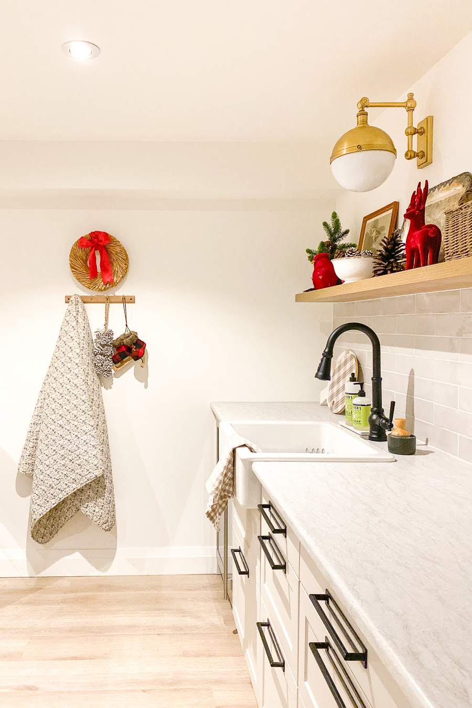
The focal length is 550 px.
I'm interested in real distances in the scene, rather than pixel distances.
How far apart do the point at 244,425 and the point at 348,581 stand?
1521 mm

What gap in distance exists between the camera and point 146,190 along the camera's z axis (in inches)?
112

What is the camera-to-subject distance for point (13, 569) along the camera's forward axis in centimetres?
302

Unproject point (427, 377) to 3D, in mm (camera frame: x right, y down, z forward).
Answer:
(673, 84, 1943)

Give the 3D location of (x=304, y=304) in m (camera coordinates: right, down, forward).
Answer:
(0.38, -0.27, 3.10)

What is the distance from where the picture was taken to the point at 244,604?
206cm

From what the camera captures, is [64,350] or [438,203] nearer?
[438,203]

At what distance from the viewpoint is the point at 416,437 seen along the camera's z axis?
1942 millimetres

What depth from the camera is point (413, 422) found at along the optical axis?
6.74 ft

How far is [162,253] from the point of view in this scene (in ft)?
9.94

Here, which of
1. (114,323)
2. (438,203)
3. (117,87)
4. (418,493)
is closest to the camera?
(418,493)

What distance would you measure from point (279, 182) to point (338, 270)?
0.98 metres

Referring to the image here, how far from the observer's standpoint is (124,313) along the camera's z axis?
303cm

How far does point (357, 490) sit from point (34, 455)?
6.78ft

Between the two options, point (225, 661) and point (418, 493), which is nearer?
point (418, 493)

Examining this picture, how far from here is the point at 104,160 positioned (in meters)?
2.80

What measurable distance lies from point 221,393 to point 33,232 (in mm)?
1343

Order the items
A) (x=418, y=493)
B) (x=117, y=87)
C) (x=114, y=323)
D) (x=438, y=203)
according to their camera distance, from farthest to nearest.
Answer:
(x=114, y=323) > (x=117, y=87) > (x=438, y=203) > (x=418, y=493)

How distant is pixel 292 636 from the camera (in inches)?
52.5

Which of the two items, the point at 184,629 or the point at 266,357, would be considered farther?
the point at 266,357

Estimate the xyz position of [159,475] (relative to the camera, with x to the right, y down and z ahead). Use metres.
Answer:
(-0.43, 0.68, 3.09)

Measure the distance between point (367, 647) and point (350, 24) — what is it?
5.52 feet

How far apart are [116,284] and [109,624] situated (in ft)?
5.49
